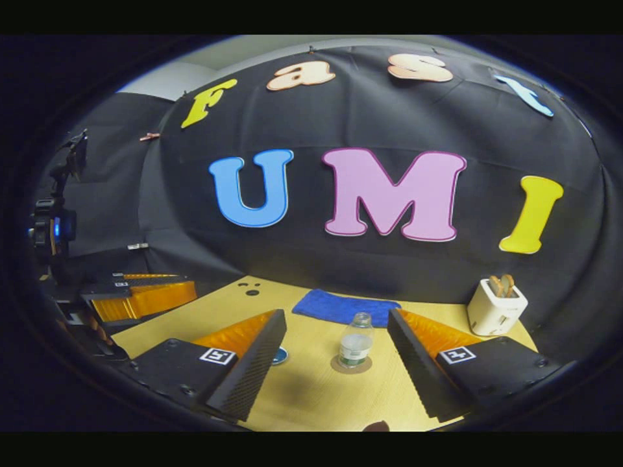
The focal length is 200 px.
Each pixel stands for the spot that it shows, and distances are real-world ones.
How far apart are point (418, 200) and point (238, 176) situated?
0.600 meters

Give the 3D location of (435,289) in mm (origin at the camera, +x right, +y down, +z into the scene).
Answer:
(419, 212, 543)

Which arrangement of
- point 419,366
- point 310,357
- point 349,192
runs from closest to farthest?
1. point 419,366
2. point 310,357
3. point 349,192

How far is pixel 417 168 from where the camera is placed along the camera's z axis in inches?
16.83

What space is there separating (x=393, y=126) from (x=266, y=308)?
0.763 meters

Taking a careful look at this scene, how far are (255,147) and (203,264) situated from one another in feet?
1.943

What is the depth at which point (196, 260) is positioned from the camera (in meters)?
0.755

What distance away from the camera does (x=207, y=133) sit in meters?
0.547

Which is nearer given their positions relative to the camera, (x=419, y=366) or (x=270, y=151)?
(x=419, y=366)

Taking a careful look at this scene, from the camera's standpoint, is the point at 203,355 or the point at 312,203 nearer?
the point at 203,355

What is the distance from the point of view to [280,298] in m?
0.702

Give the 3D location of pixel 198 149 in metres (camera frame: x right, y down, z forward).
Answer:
(-0.438, -0.368, 0.564)

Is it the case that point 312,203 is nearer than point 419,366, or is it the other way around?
point 419,366

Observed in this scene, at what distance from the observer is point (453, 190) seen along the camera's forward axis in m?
0.407

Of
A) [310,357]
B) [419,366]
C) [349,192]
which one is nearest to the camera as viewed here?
[419,366]

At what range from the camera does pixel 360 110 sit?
16.35 inches

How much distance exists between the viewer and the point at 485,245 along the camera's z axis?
0.417 metres

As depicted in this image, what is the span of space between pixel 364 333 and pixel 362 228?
33.6cm

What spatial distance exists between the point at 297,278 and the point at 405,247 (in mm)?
415

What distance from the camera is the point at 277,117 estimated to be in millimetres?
508

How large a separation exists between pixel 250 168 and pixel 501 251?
90.3 cm

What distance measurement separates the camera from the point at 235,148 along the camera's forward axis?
608 millimetres

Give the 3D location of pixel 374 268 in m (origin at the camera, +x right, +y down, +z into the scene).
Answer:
(0.198, 0.127, 0.597)
